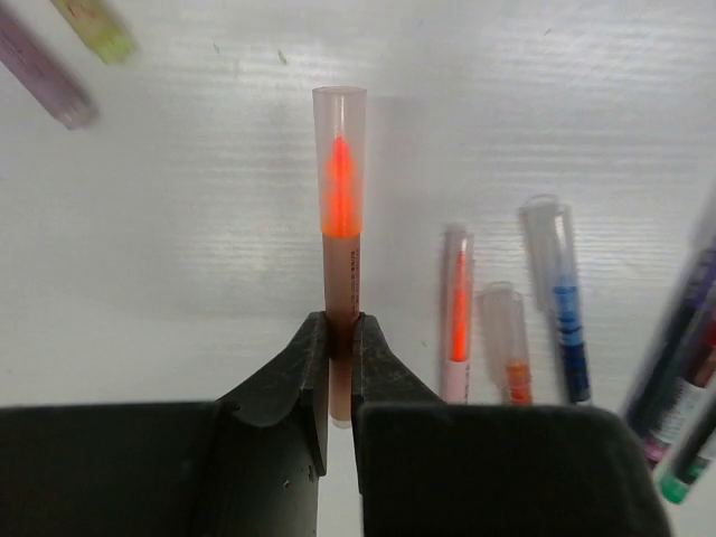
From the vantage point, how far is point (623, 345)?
7.01 inches

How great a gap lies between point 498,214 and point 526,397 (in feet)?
0.266

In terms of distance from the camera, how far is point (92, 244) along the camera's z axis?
0.565 feet

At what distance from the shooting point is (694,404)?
17.7cm

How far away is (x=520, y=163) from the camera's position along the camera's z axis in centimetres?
15.3

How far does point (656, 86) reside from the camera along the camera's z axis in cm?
14.1

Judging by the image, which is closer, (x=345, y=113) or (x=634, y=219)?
(x=345, y=113)

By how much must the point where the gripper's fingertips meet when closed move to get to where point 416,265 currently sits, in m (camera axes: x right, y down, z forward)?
(0.027, -0.020, 0.020)

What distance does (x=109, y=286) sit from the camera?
17.9 cm

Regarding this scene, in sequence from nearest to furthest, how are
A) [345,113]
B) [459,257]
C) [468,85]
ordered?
1. [345,113]
2. [468,85]
3. [459,257]

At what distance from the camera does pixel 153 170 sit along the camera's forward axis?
0.160m

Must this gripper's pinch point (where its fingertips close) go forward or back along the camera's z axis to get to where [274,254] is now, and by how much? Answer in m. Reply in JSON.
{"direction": "forward", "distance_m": 0.021}

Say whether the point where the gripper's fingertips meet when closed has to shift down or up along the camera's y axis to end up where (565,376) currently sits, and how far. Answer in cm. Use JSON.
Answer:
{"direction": "down", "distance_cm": 2.6}

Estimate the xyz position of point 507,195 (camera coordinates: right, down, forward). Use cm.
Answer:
(5.3, -2.9, 15.7)

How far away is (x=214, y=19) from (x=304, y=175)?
2.23 inches

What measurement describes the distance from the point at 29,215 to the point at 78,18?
7.7 centimetres

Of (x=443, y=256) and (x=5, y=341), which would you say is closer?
(x=443, y=256)

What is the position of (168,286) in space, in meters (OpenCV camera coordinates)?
(-0.079, 0.005, 0.178)

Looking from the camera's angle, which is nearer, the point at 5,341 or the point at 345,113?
the point at 345,113

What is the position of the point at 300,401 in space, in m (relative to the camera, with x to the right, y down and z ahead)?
(-0.011, 0.023, 0.078)

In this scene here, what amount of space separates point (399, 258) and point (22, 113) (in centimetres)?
14.5

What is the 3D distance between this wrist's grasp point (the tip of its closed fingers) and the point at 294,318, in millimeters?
38

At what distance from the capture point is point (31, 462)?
1.25 inches

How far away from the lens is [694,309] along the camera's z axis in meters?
0.167

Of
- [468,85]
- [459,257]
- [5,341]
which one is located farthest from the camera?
[5,341]

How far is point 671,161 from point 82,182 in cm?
21.3

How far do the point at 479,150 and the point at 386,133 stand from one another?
0.033 meters
